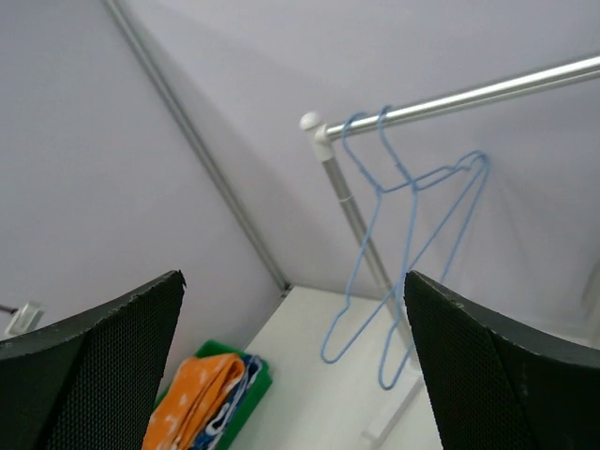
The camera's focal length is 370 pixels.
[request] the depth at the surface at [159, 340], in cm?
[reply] 12.6 cm
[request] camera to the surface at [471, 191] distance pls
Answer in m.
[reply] 0.629 m
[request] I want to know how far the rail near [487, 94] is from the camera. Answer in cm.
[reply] 32.2 cm
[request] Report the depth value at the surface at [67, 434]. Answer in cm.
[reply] 7.7 cm
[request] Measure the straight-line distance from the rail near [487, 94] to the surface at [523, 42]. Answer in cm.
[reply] 20.6 cm
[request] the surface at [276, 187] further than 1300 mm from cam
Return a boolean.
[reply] false
